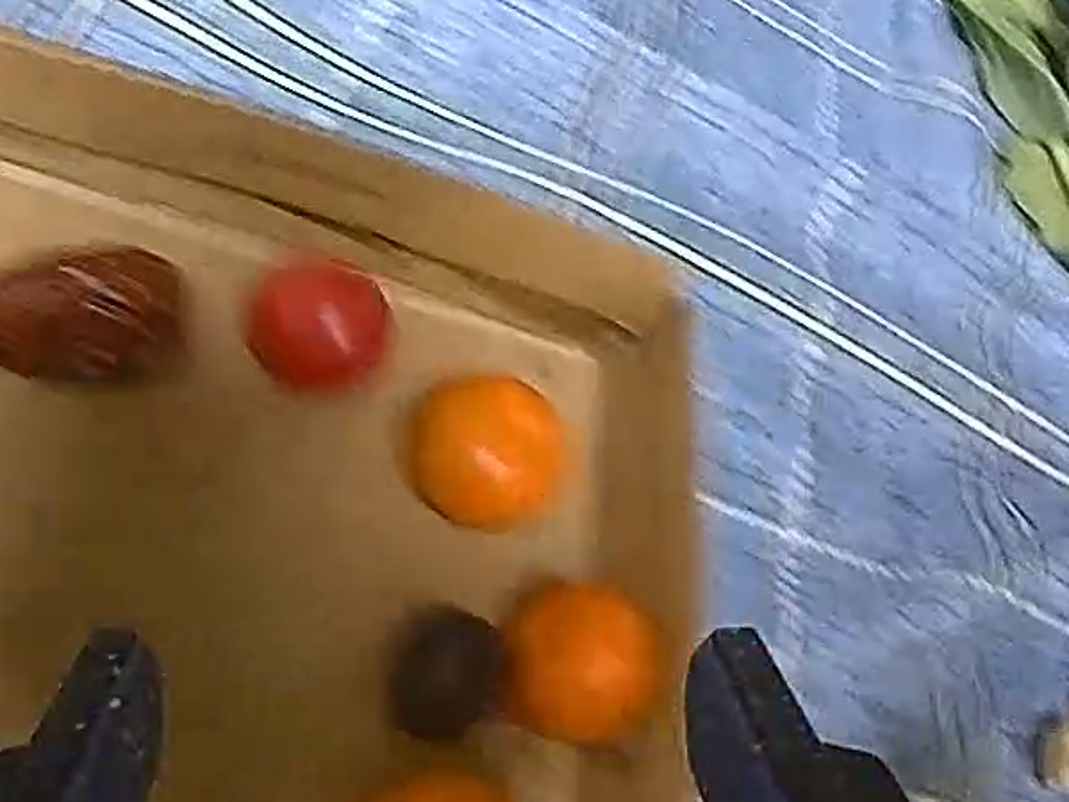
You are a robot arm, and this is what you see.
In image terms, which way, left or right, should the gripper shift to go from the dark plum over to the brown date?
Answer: left
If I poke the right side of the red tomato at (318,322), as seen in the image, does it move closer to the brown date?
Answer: yes
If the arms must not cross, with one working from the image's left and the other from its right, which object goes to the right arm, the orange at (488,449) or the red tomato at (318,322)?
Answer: the orange
